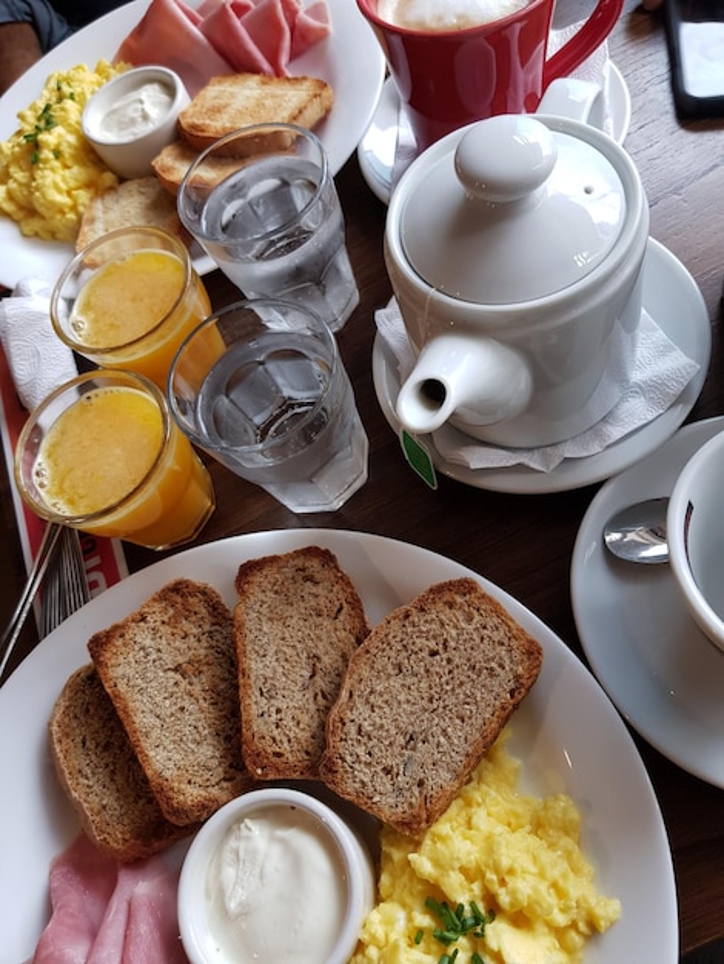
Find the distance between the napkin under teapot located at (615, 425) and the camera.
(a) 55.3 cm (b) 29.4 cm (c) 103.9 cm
a
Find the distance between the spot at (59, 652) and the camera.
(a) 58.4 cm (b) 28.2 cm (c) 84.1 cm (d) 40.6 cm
a
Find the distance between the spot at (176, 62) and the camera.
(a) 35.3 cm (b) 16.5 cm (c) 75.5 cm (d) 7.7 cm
c
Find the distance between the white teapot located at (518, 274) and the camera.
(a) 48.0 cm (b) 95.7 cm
a
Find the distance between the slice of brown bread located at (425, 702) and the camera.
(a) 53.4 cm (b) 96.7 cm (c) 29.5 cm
a
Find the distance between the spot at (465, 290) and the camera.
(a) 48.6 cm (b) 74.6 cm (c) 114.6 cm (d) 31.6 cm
a
